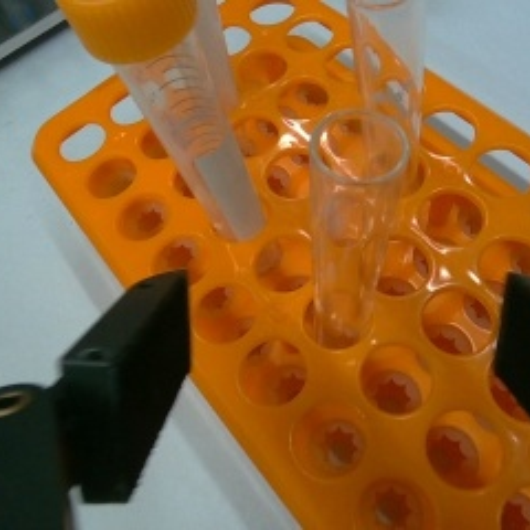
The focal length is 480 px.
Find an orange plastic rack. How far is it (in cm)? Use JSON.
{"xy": [391, 440], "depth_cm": 11.6}
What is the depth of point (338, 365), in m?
0.12
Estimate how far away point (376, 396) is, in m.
0.13
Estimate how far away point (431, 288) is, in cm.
13.0
